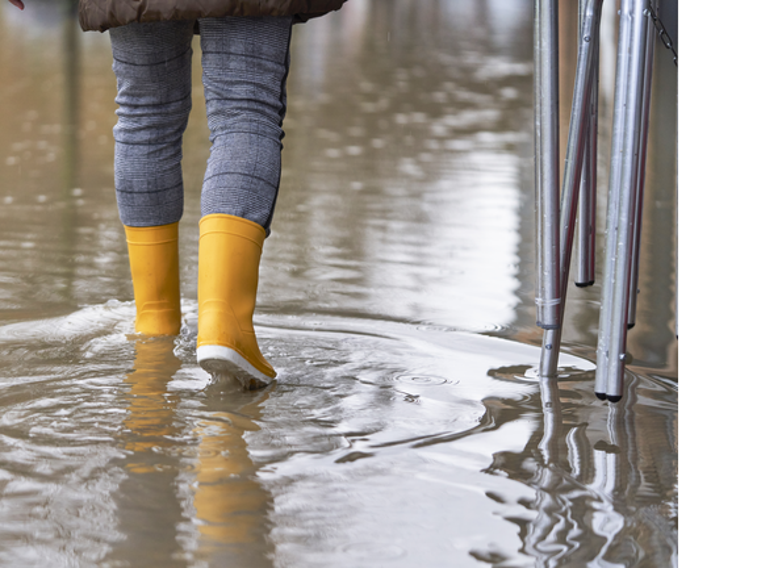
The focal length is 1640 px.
how wide the yellow rubber boot at pixel (230, 299) is? 0.1 m.
How much does the yellow rubber boot at pixel (230, 299) measure along its longest side? 0.3 m.
